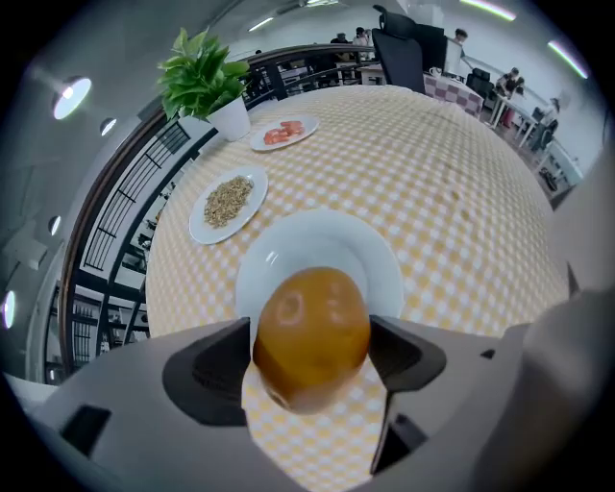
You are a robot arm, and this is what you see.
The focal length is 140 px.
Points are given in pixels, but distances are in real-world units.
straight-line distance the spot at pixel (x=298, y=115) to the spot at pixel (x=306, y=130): 90 millimeters
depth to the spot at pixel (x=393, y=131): 204 millimeters
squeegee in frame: no
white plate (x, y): (x=322, y=241)
